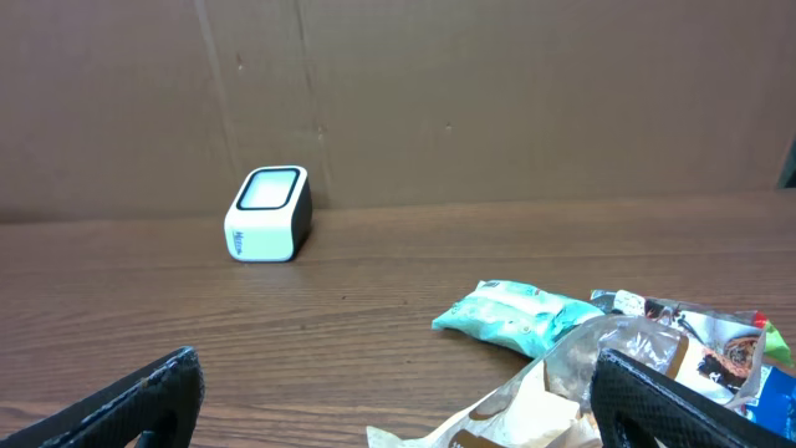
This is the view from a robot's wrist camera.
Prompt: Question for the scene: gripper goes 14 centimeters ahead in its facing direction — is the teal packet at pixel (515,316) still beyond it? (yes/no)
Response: Yes

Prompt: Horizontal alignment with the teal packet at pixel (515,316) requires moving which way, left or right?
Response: From what I can see, right.

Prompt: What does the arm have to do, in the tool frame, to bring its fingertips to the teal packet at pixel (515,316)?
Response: Move the gripper 9.5 centimeters to the right, 13.0 centimeters down and 18.9 centimeters forward.

